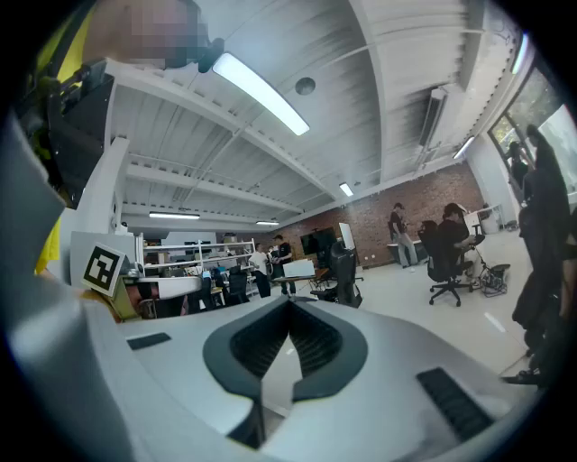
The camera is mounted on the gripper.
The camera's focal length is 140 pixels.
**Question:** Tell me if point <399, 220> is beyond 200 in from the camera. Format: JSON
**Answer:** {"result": false}

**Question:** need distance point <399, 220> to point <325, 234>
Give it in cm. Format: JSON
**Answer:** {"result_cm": 231.6}

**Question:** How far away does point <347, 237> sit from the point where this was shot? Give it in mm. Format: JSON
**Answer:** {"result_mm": 3972}

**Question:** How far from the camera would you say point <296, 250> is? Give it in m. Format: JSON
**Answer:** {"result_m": 5.926}

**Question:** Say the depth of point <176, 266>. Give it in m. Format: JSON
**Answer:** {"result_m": 2.798}

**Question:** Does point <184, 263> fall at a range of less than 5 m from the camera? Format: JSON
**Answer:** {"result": true}

